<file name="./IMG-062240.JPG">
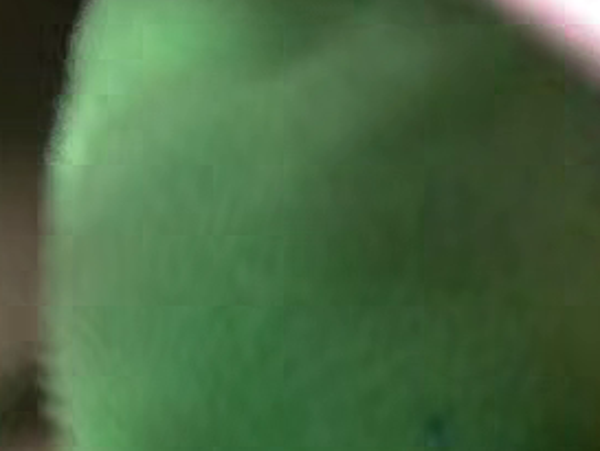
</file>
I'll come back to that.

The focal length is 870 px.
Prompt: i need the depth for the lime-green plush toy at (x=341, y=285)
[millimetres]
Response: 61 mm.

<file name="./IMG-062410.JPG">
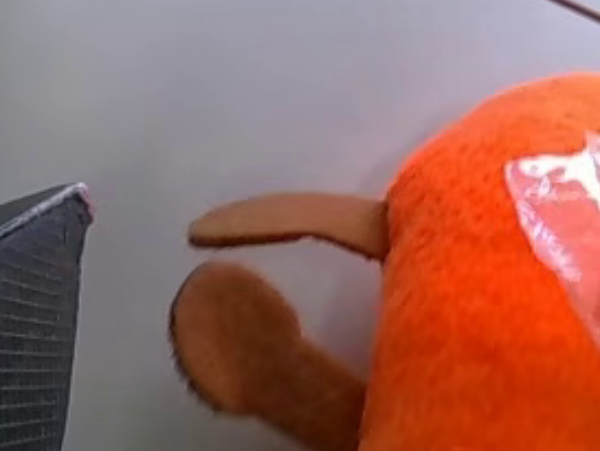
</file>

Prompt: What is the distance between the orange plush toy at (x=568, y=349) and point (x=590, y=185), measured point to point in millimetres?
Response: 26 mm.

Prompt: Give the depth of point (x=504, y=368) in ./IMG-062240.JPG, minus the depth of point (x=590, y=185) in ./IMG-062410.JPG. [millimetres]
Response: -48 mm.

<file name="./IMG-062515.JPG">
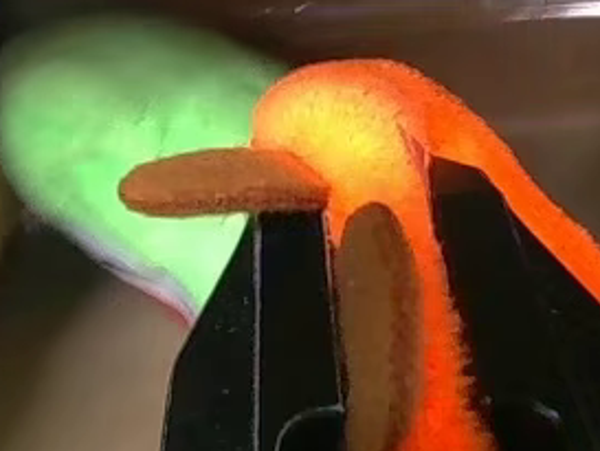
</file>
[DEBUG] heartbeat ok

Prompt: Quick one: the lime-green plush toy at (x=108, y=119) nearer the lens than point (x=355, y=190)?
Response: No.

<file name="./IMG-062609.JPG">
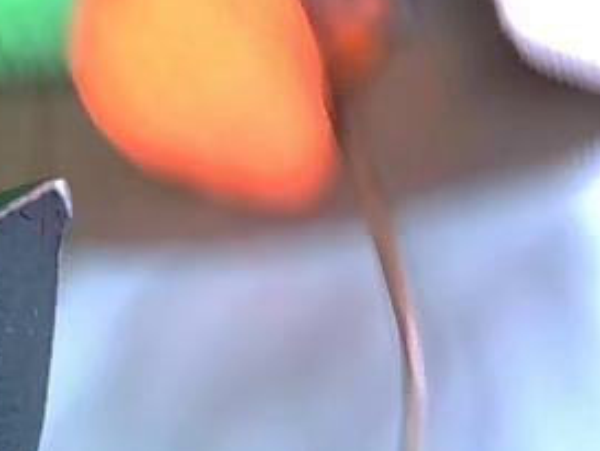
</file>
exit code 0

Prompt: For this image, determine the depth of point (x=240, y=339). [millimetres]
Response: 150 mm.

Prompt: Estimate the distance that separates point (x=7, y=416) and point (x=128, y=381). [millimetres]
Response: 66 mm.

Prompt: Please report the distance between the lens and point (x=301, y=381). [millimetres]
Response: 145 mm.

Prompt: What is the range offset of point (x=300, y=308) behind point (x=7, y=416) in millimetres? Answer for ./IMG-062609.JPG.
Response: 71 mm.

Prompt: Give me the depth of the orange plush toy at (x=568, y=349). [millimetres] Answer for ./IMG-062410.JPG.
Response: 95 mm.

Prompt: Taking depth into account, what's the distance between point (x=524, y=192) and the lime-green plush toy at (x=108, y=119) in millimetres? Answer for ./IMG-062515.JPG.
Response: 114 mm.

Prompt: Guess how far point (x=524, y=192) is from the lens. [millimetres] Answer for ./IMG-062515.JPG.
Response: 99 mm.

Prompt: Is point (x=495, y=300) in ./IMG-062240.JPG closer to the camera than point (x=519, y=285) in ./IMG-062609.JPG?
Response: Yes.

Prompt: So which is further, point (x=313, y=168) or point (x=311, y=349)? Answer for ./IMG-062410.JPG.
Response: Point (x=313, y=168).

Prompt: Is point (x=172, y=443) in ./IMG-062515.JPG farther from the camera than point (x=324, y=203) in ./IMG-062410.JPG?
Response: No.

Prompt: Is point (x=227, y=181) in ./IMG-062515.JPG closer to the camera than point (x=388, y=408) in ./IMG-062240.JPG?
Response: No.

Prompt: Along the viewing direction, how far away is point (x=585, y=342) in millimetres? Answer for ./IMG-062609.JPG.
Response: 145 mm.

